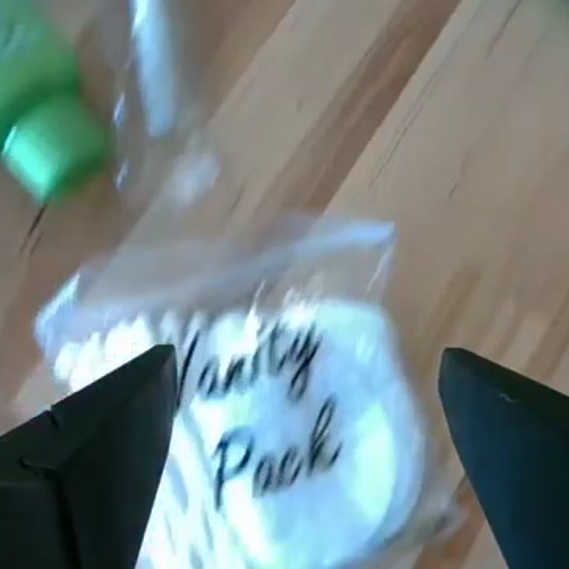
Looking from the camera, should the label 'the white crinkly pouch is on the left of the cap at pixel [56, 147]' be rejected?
Yes.
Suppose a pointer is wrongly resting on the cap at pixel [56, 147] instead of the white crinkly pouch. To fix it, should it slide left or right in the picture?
Right.
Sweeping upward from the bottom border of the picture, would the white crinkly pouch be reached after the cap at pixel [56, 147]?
No.
